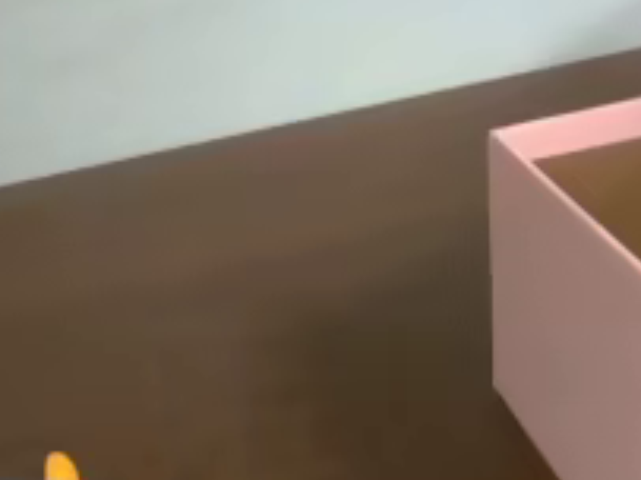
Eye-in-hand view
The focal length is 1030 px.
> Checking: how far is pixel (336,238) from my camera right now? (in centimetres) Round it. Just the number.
50
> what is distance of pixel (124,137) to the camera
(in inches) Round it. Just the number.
24
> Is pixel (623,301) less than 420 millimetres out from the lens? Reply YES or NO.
YES
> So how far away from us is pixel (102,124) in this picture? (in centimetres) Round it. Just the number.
61
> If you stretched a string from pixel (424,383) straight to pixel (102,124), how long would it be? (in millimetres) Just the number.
297
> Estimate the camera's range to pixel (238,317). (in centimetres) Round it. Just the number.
45
